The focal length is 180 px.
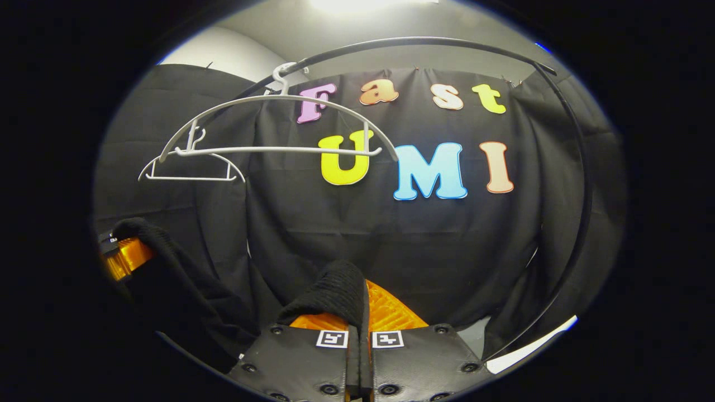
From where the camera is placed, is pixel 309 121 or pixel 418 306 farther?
pixel 309 121

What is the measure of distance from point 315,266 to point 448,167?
0.84m

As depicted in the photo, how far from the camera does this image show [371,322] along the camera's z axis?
0.249 feet

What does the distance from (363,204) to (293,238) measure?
1.344 feet

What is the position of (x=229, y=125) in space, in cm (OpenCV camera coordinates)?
(-80.2, -56.0, 78.7)

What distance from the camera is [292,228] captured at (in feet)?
2.83

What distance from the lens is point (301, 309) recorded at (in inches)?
3.34

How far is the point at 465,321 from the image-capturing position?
0.79 m

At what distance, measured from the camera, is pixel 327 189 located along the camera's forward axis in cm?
84.2

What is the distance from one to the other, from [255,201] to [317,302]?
3.303 feet

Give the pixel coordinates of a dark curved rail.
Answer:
[424,42]

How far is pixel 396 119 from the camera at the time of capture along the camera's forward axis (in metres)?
0.81

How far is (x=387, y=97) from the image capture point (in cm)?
82.4

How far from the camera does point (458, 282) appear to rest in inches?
28.38

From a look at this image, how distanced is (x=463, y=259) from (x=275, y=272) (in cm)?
99.7

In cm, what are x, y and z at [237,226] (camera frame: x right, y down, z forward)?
(-67.5, 13.2, 82.4)

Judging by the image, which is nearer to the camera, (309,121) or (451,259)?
(451,259)

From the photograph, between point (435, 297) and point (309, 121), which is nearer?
point (435, 297)
